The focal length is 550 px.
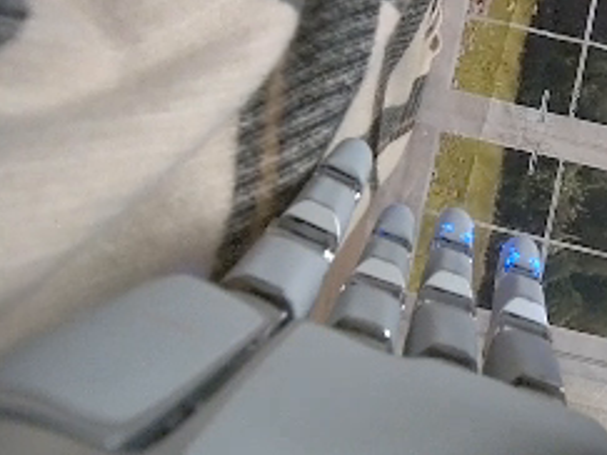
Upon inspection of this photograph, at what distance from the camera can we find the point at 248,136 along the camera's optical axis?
0.574 ft

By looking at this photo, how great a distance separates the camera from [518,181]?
1.708 feet

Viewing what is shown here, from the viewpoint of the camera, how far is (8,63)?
0.110 meters

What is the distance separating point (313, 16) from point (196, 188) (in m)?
0.065

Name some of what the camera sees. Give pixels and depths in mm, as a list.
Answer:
- cloth [18, 33]: 110 mm

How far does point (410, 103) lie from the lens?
53.0 cm

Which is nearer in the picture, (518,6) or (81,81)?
(81,81)

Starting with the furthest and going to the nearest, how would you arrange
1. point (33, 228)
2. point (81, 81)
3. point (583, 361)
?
point (583, 361), point (81, 81), point (33, 228)

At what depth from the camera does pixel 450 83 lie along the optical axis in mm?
549

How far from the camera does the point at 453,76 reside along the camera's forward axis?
54.8 centimetres

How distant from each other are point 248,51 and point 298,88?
0.039 meters

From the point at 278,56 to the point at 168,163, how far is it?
4.6 centimetres

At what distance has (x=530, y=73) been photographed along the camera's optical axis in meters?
0.523

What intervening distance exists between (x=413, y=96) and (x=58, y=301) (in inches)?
17.48

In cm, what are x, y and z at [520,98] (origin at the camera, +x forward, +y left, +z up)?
(52.5, -21.3, 12.1)

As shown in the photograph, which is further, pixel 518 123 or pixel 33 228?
pixel 518 123

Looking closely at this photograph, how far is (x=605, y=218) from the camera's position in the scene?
490 mm

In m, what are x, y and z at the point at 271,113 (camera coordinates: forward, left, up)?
(0.177, 0.008, 0.031)
